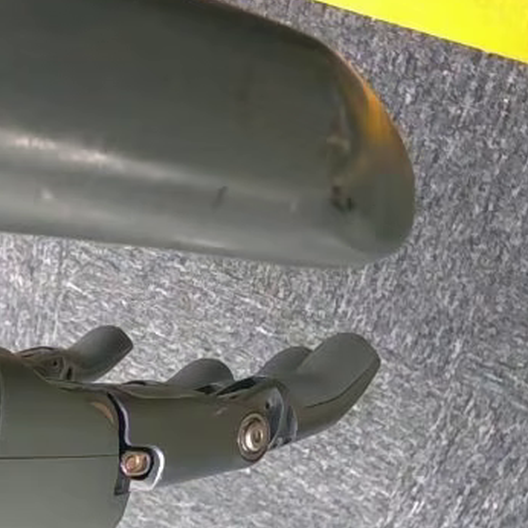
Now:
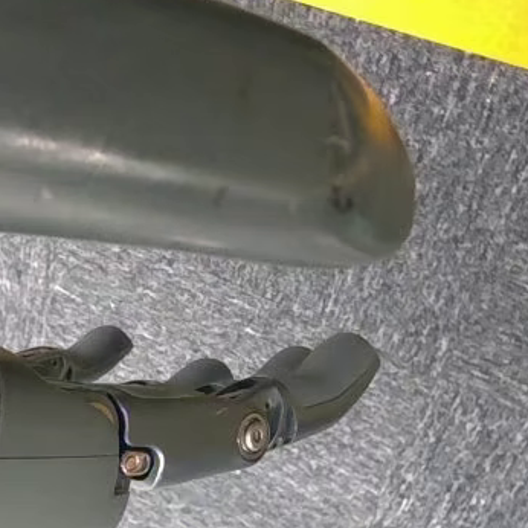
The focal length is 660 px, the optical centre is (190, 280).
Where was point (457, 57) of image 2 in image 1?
[474, 56]
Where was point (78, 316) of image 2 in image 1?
[90, 313]
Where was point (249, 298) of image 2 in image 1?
[261, 297]
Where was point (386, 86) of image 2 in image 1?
[402, 85]
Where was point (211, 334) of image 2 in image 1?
[222, 333]
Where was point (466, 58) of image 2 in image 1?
[484, 58]
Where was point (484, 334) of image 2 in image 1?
[499, 337]
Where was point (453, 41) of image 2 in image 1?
[472, 41]
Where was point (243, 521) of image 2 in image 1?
[253, 520]
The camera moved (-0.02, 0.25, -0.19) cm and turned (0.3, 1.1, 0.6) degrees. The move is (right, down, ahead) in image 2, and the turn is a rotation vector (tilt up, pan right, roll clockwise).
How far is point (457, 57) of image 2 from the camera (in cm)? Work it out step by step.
In image 1: (474, 56)
Lens distortion: small
Without the rotation = (474, 56) rotated by (-0.3, -1.1, -0.6) degrees = (456, 59)
Shift in y = 59 − 57 = 2 px, too small to triangulate
Depth by eye ≈ 55.0 cm
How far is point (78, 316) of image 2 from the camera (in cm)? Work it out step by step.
In image 1: (90, 313)
Lens distortion: small
Without the rotation = (90, 313) rotated by (-0.3, -1.1, -0.6) degrees = (77, 318)
Shift in y = 318 − 316 = 2 px, too small to triangulate
Depth by eye ≈ 88.6 cm
